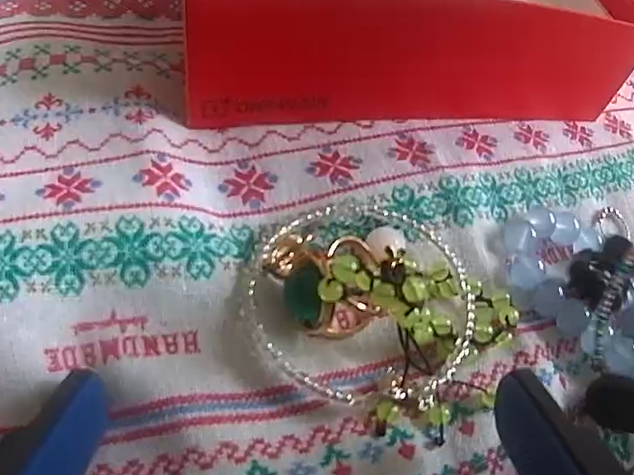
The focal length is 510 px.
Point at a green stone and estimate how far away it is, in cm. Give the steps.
Position in the image: (303, 302)
Opposite edges: (302, 263), (302, 325)
Size in the image = 325 − 263 = 62 px
Real size ≈ 1.6 cm
Distance from the camera = focal length × real size / size in the image = 510 × 1.6 / 62 = 13.2 cm
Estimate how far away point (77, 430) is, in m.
0.09
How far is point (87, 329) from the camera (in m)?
0.12
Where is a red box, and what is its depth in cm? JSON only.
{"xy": [285, 37], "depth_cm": 13.7}
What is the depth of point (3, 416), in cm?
10.3
